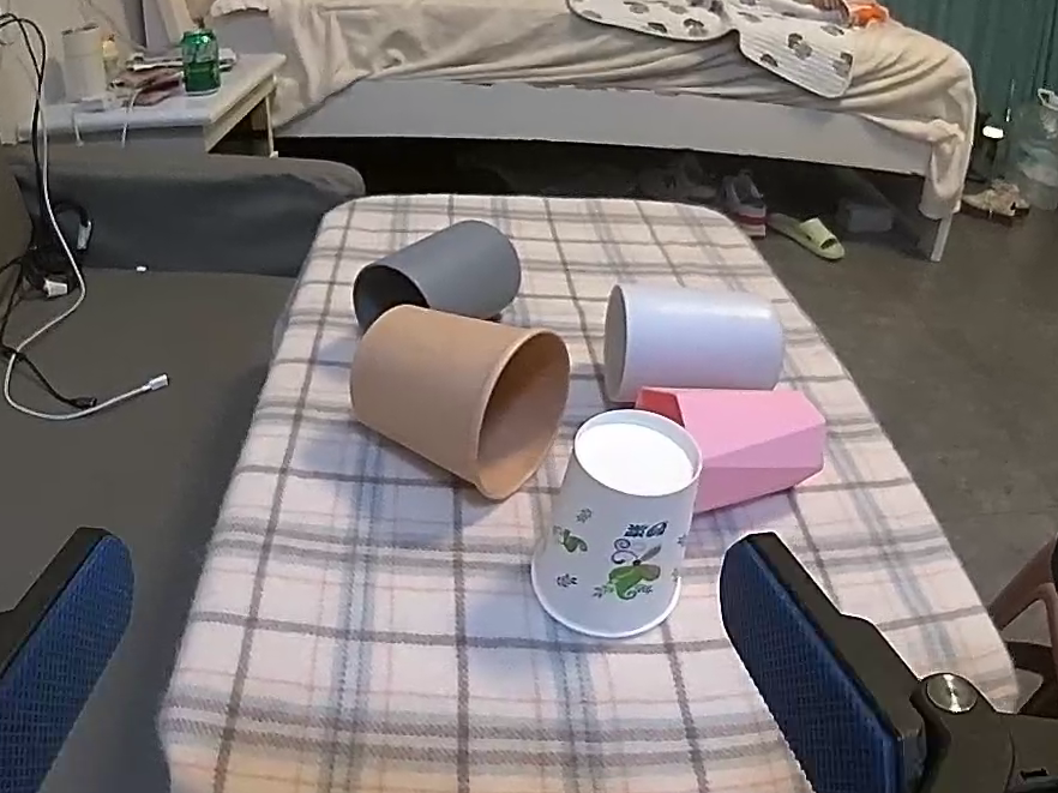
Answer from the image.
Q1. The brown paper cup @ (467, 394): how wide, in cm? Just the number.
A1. 7.3

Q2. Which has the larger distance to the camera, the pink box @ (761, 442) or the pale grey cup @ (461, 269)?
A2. pale grey cup

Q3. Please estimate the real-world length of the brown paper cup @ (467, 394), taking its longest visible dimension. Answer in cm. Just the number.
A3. 11.6

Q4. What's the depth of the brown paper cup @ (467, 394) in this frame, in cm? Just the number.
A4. 33.5

